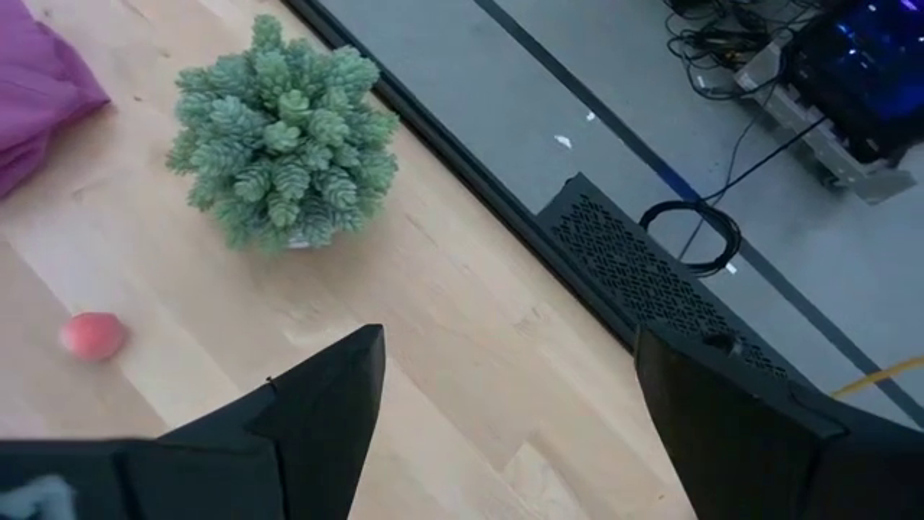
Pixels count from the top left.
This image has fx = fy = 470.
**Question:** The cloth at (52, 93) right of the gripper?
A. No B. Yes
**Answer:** A. No

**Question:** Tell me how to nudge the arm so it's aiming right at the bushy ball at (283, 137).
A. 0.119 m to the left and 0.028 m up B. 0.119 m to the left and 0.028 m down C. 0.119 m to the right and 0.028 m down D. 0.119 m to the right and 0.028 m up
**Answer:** A. 0.119 m to the left and 0.028 m up

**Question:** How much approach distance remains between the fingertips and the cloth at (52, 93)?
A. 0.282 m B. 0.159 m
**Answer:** A. 0.282 m

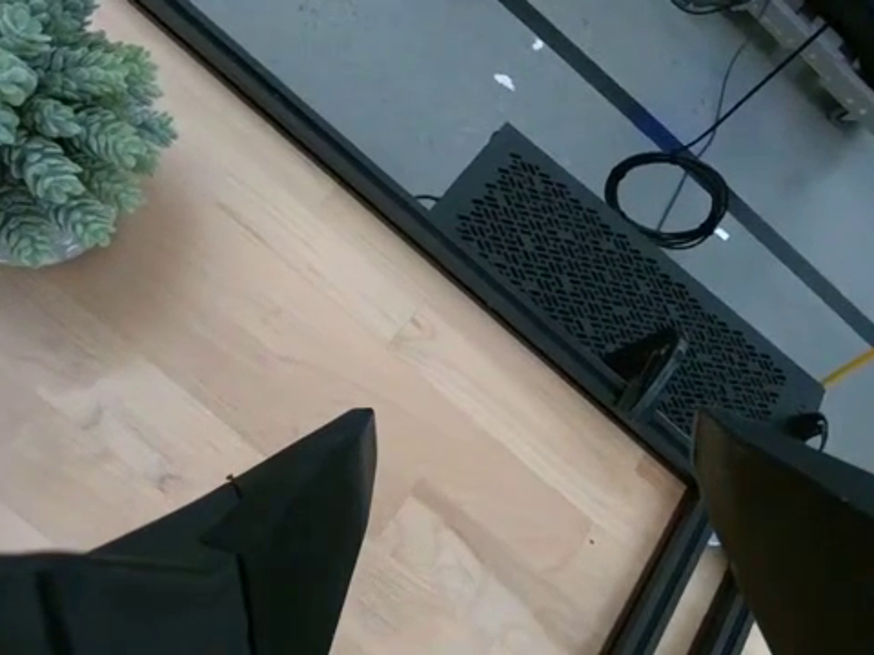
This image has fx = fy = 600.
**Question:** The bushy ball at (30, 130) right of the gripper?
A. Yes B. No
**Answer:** B. No

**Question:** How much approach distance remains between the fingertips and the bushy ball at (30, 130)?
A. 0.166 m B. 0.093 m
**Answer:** A. 0.166 m

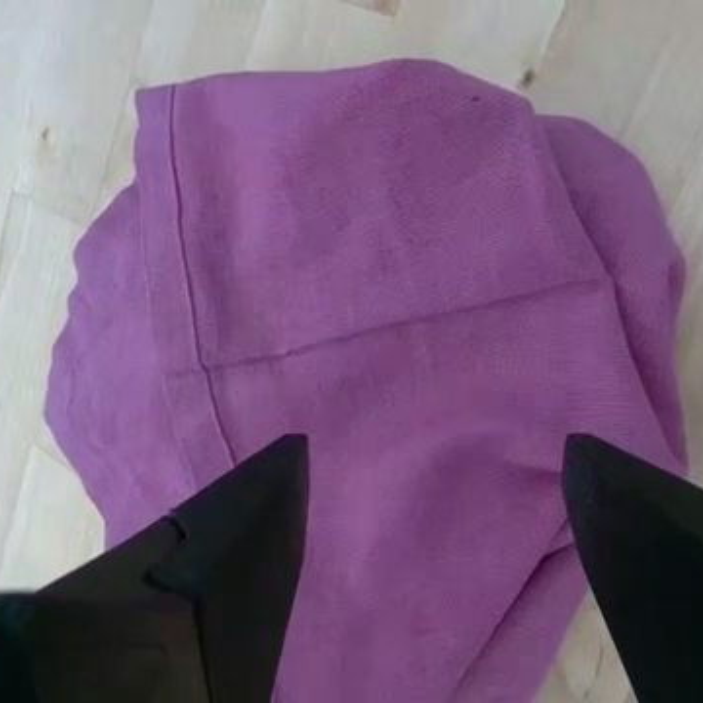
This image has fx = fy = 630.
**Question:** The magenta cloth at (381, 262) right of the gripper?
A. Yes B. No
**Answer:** B. No

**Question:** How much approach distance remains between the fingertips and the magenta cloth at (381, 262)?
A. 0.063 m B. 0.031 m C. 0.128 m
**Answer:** A. 0.063 m

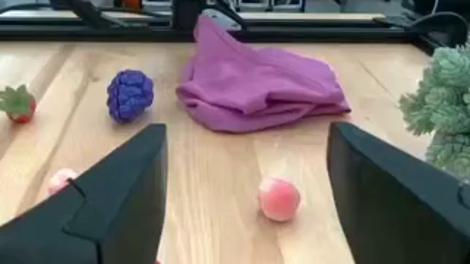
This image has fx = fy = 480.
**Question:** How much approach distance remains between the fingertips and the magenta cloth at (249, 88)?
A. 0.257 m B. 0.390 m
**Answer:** B. 0.390 m

